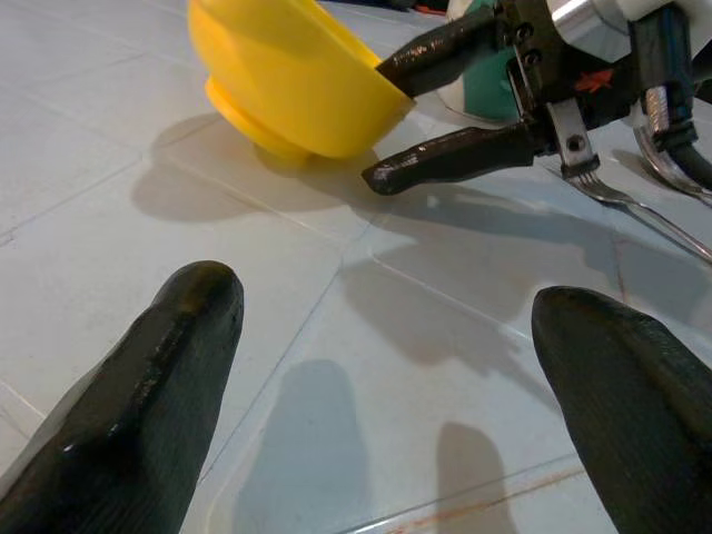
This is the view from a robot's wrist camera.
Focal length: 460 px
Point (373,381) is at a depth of 132 millimetres.
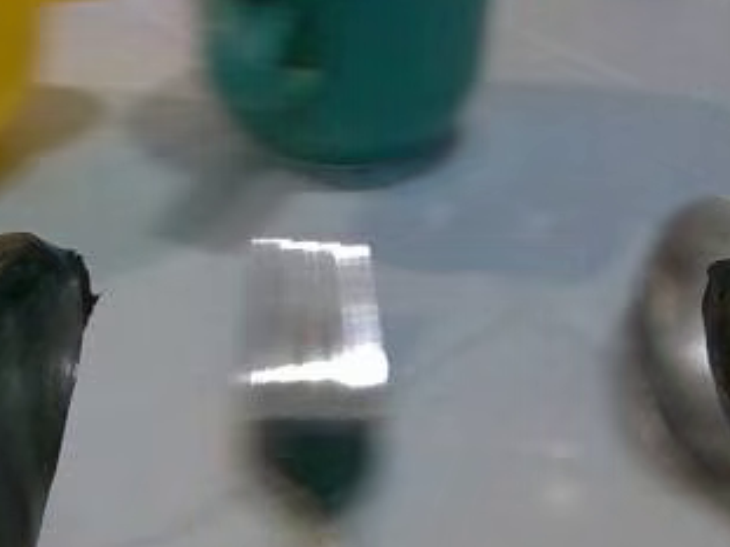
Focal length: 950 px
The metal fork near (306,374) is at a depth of 173 millimetres.
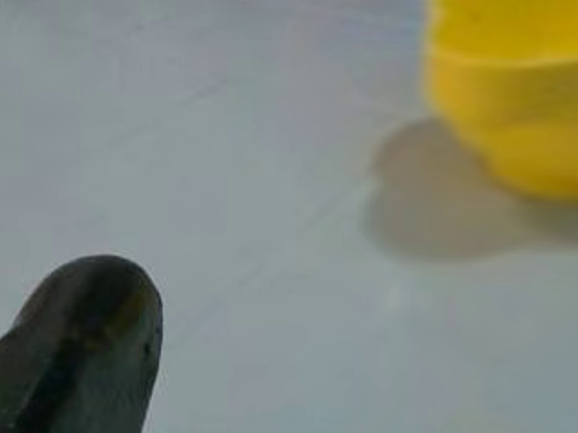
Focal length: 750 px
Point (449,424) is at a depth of 155 millimetres.
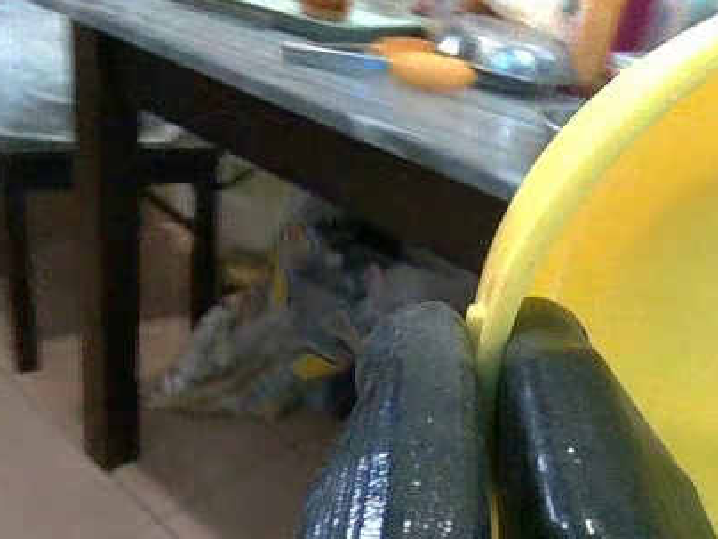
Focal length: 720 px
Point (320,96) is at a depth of 626 millimetres.
